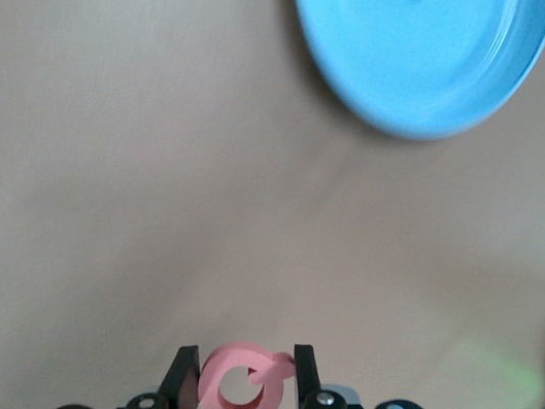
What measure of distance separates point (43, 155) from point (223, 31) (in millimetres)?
125

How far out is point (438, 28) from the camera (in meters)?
0.276

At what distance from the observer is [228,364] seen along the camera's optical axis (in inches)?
6.03

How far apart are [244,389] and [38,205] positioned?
19.1cm

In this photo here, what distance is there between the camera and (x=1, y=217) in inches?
8.76

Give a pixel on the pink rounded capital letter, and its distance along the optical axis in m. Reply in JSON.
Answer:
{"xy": [216, 393], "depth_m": 0.152}

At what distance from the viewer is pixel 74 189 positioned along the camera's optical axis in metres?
0.231

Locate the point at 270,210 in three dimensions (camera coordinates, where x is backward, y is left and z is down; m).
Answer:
(-0.271, 0.001, 0.004)

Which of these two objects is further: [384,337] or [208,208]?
[384,337]

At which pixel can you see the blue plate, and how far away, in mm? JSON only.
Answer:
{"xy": [434, 65], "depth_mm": 280}

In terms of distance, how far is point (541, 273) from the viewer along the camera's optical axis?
1.200ft

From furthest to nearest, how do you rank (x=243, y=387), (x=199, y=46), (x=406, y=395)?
1. (x=406, y=395)
2. (x=243, y=387)
3. (x=199, y=46)

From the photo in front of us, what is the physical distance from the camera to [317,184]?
27.7 cm

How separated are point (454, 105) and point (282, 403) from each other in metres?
0.257

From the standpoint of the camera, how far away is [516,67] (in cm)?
28.5

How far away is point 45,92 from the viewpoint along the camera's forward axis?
0.217 metres

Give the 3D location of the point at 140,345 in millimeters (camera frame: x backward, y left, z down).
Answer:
(-263, 88, 95)

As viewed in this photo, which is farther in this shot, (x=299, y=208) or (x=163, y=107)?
(x=299, y=208)

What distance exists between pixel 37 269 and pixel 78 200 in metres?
0.049
